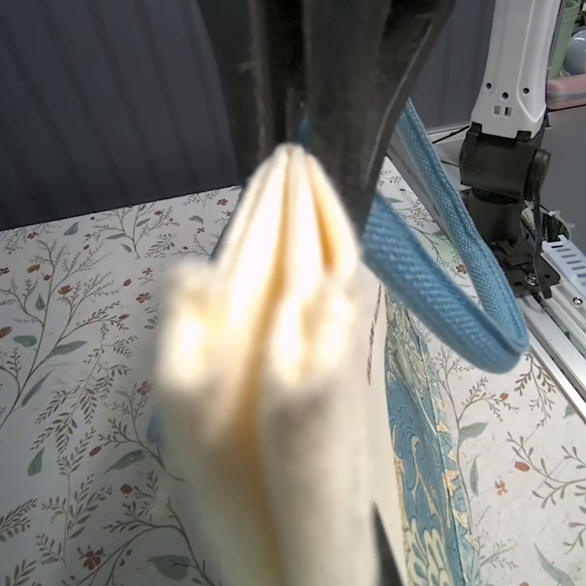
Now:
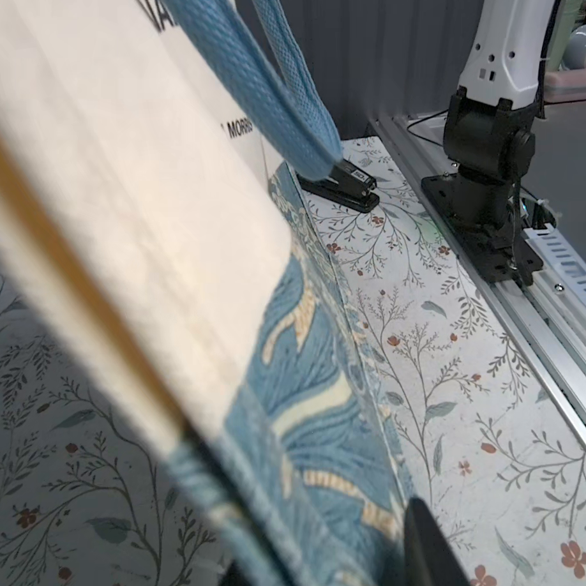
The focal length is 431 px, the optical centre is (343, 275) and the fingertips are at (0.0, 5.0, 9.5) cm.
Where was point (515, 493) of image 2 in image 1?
[551, 509]
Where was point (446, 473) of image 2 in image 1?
[483, 493]
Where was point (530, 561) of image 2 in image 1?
[571, 576]
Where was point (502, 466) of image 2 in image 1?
[536, 484]
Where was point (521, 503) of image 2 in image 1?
[557, 520]
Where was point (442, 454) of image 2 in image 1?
[477, 475]
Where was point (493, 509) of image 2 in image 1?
[531, 526]
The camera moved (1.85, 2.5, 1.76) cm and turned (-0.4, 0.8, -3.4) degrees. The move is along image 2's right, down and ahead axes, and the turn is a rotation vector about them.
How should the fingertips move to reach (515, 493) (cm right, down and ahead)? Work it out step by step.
Match in image 1: (551, 509)
Lens distortion: small
Without the rotation = (551, 509) rotated by (0.4, -0.8, 3.4) degrees = (529, 515)
Disparity in y = 515 − 493 = 22 px
Pixels from centre = 515 − 275 = 240 px
Depth = (focal length × move down − pixels from centre × move ahead) / disparity = (431 × 2.5 − 240 × 1.76) / 22 = (1077.5 − 422.4) / 22 = 655.1 / 22 = 29.8 cm
Right of the camera ≈ 12.0 cm
Down from the camera ≈ 14.2 cm
From the fingertips = (right, down, depth) − fingertips = (12.0, 14.2, 29.8) − (0.0, 5.0, 9.5) = (12.0, 9.2, 20.3) cm
Between the fingers? no
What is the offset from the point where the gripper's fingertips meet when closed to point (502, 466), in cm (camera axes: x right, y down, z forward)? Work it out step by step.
Match in image 1: (536, 484)
Lens distortion: small, but non-square pixels can throw off triangulation
Estimated depth ≈ 32.0 cm
Right of the camera ≈ 11.8 cm
Down from the camera ≈ 13.3 cm
From the fingertips = (right, down, depth) − fingertips = (11.8, 13.3, 32.0) − (0.0, 5.0, 9.5) = (11.8, 8.3, 22.5) cm
Between the fingers? no
